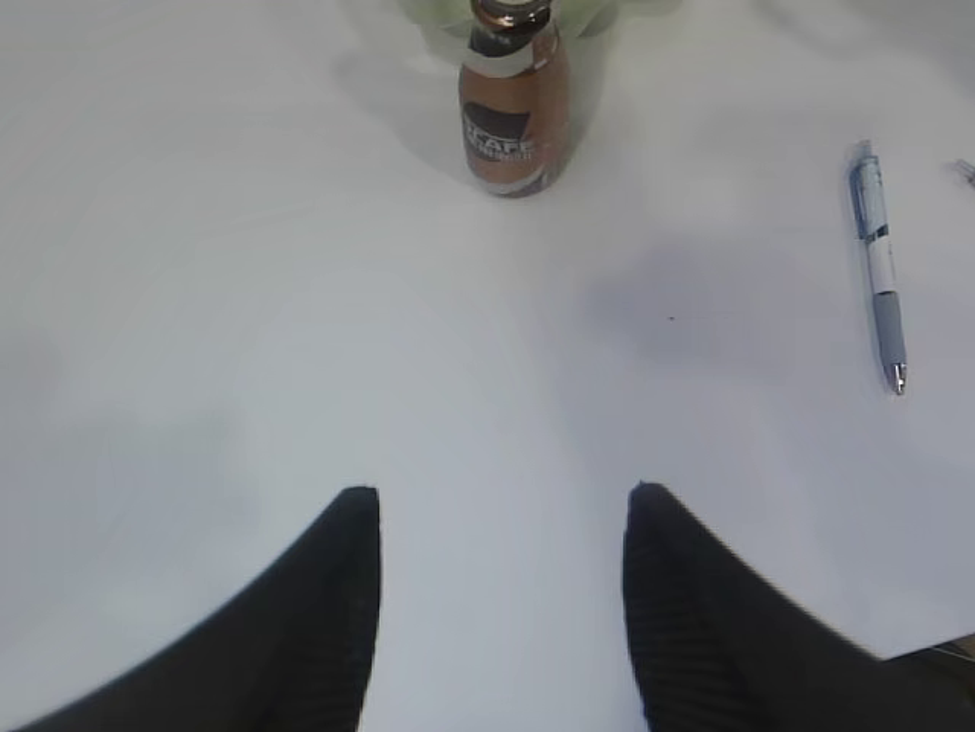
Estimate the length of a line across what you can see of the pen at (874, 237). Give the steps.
Real size ~ 14.9 cm
Edges: (861, 144), (897, 393)
Size in the image = sqrt((897 - 861)**2 + (393 - 144)**2) = 252 px
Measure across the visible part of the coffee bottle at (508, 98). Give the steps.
Real size ~ 5.3 cm
Edges: (460, 98), (567, 98)
Size in the image = 567 - 460 = 107 px
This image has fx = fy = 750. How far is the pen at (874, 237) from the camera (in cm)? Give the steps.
Depth = focal length * real size / size in the image = 750 * 14.9 / 252 = 44.3 cm
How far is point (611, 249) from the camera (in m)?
0.431
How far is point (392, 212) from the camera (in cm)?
44.2
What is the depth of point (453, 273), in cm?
43.0
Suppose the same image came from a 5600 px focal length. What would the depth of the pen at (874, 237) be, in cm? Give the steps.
Depth = focal length * real size / size in the image = 5600 * 14.9 / 252 = 331.1 cm
